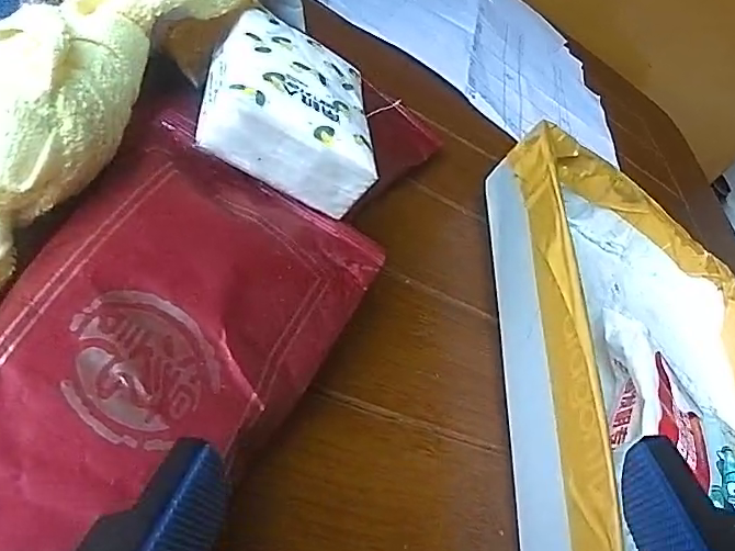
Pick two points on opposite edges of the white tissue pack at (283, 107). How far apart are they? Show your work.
Physical span ≈ 5.8 cm
Opposite edges: (209, 66), (374, 157)
Span in pixels = √((374 - 209)² + (157 - 66)²) = 188 px
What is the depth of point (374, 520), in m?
0.184
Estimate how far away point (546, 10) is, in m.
0.688
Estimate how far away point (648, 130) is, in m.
0.664
